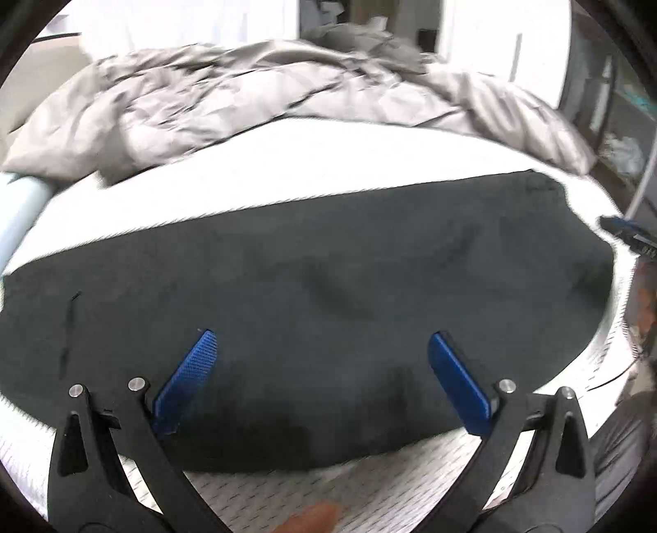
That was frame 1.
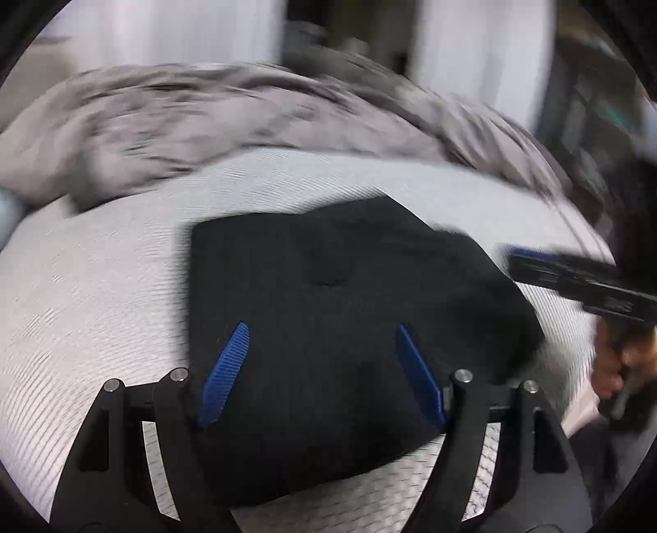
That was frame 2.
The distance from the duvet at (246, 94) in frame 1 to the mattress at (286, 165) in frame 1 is 30.6cm.
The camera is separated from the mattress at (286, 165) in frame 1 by 39.0cm.
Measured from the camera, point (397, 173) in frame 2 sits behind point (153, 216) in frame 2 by 19.0cm.
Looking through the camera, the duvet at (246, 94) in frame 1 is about 50.7cm away.
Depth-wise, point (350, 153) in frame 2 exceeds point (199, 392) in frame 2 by 51.6cm.
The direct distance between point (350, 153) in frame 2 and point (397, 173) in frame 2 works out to 13.0cm.
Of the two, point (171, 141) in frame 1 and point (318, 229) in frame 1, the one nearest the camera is point (318, 229) in frame 1.
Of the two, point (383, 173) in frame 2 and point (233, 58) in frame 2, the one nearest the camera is point (383, 173) in frame 2.
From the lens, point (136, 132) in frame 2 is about 43.3cm away.
